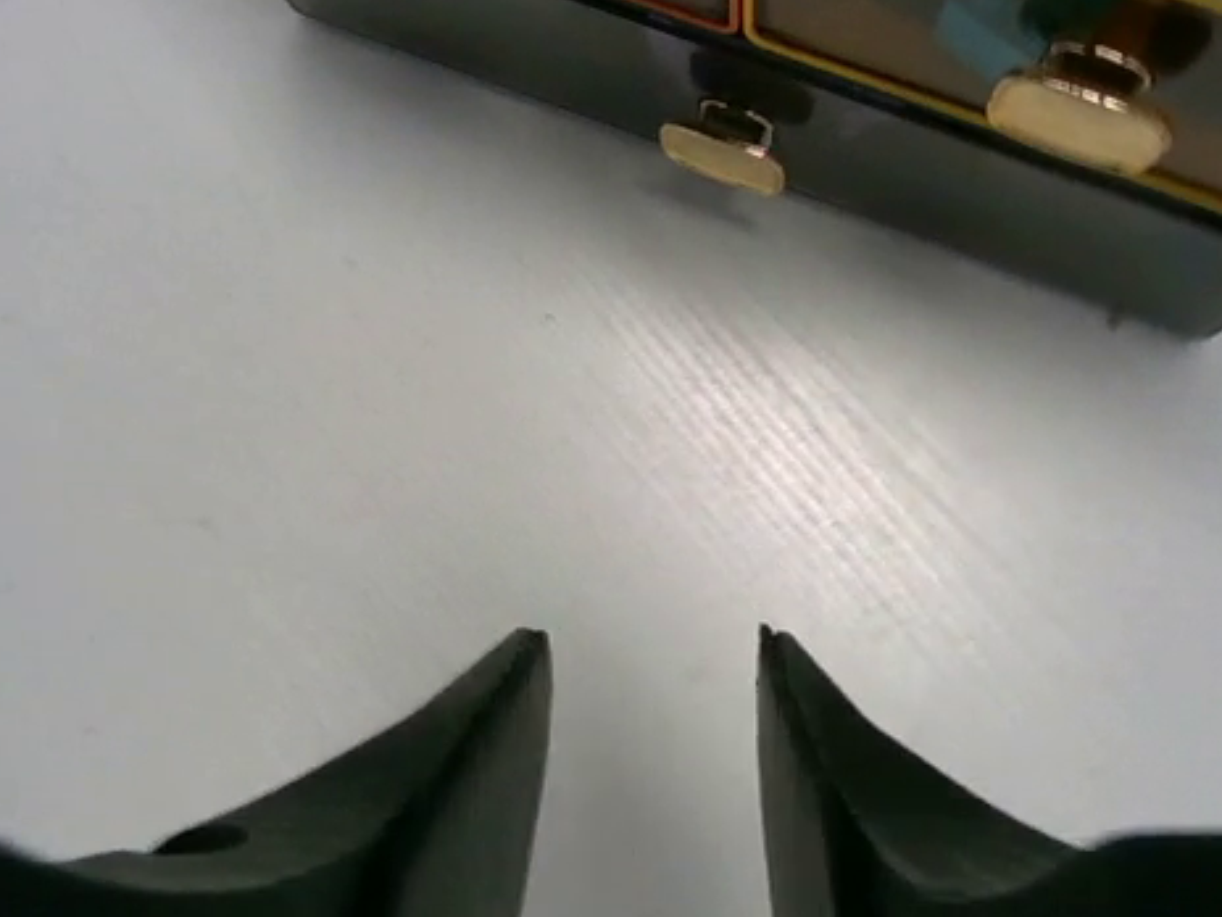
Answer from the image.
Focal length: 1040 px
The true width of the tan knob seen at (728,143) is 22mm.
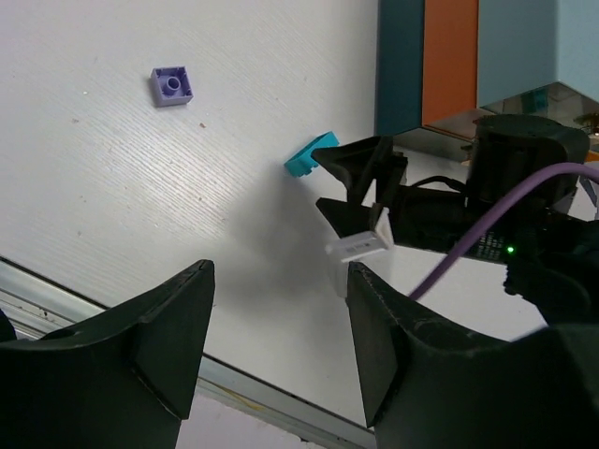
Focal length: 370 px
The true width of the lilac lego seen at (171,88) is 38mm.
